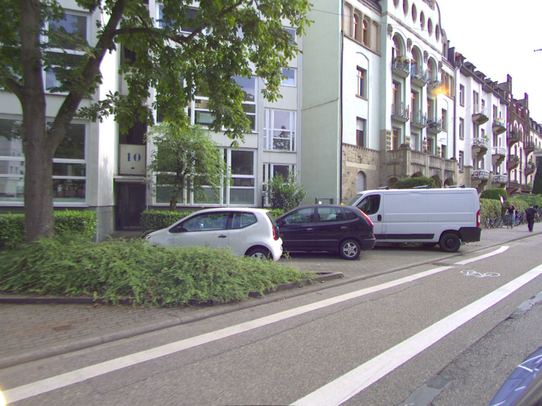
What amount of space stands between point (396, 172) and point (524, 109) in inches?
1812

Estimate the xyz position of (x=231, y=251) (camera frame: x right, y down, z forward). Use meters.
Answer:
(-0.91, 1.07, 7.72)

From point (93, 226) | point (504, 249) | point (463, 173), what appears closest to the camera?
point (93, 226)

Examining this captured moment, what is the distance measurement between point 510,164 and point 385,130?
34.7m

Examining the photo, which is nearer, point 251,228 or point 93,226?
point 251,228

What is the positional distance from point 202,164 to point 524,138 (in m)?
61.4

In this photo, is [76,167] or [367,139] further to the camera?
[367,139]

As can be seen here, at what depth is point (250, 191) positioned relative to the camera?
17.4m

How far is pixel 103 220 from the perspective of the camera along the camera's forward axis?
12.8m

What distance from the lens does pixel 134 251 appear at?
5.89 metres

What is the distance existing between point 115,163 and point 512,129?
5698cm

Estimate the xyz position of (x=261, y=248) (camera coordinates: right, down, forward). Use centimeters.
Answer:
(-23, 100, 766)

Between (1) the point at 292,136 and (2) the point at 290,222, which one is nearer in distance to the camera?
(2) the point at 290,222

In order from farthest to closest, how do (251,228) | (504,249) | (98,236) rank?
(504,249), (98,236), (251,228)

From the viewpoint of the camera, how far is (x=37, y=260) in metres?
5.66

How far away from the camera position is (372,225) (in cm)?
999

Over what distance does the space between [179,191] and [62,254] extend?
7906mm

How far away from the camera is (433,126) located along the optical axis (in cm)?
3087

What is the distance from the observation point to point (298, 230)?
10.1 meters

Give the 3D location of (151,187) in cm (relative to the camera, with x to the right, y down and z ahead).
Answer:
(-569, -71, 1578)

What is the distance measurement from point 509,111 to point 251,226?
54.6 metres

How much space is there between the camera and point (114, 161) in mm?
15136

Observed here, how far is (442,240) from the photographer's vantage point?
12.1 meters
